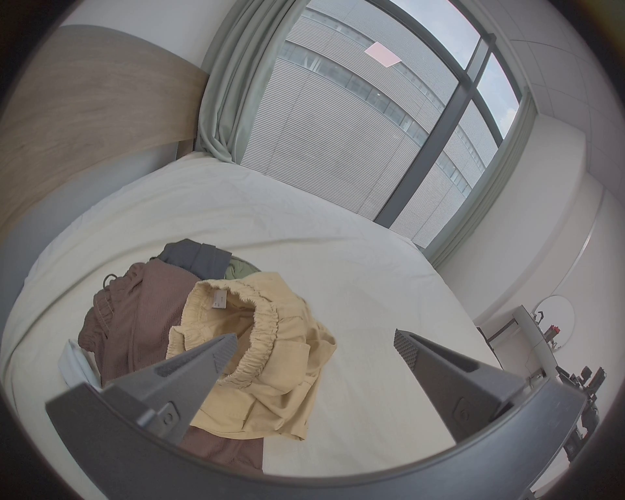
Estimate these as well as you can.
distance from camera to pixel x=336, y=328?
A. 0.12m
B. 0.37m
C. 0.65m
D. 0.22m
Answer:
B
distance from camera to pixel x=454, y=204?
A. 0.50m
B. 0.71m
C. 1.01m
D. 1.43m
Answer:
D
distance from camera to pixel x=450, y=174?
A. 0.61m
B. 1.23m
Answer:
B
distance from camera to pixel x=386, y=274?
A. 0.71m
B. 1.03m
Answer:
A
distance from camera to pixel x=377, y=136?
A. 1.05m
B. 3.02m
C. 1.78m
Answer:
A
